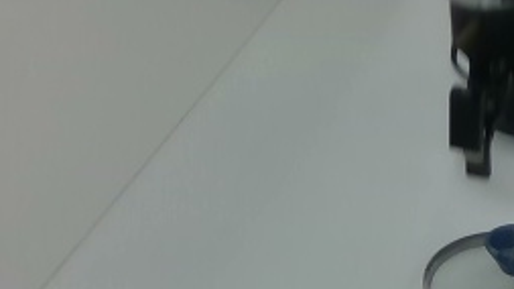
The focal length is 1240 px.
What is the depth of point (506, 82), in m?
1.05
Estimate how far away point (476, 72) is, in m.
1.04
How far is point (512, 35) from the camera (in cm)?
101.1
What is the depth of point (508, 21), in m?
1.00
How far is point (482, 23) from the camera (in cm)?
100.9
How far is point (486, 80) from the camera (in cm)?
103.7
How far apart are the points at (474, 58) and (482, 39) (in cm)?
2.0
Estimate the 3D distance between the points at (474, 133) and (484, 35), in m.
0.08
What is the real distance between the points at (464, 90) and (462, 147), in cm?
5.2
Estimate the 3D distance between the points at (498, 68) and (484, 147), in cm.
6.8
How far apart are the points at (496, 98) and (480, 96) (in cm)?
4.1
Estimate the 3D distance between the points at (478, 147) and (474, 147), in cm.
0.5
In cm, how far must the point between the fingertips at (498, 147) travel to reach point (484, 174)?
5.1
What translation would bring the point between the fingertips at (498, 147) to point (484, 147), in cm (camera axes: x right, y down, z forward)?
-2.5, 0.7, -6.6
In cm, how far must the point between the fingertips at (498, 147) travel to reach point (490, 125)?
7.3
